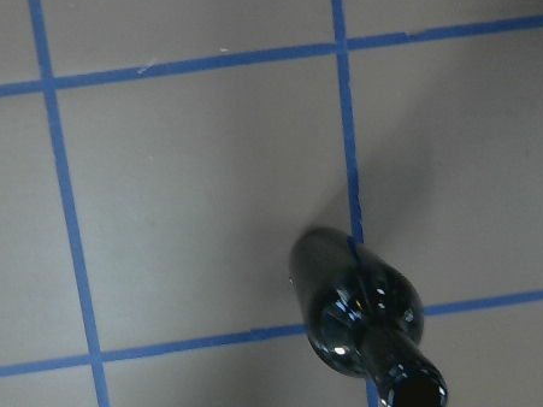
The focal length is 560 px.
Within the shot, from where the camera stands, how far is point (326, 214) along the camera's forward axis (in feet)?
1.553

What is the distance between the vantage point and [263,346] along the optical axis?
19.14 inches

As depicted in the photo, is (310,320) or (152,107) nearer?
(310,320)

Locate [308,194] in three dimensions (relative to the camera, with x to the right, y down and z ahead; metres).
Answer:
(0.031, -0.007, 0.470)

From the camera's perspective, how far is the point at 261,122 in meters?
0.458

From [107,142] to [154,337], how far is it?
0.171 metres

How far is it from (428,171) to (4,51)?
1.168 ft

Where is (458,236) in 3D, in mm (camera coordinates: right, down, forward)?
(161, 29, 485)

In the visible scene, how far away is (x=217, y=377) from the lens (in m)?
0.487

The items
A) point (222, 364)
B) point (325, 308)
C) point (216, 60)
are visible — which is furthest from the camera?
point (222, 364)

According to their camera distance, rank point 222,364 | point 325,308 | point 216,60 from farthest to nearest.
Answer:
point 222,364, point 216,60, point 325,308

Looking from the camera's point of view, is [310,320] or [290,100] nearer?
[310,320]

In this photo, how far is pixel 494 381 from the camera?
1.662ft

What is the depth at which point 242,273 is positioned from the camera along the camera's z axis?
18.71 inches

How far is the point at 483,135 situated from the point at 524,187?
0.192 ft

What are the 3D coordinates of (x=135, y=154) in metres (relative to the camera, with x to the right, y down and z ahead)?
(-0.111, -0.040, 0.454)

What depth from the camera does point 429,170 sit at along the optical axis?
475mm

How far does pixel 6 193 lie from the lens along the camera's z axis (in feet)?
1.479

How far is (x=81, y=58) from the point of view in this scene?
1.445ft

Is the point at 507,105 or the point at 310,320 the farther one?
the point at 507,105

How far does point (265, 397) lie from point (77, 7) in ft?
1.189

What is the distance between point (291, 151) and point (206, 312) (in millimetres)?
157

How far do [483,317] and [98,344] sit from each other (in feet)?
1.115
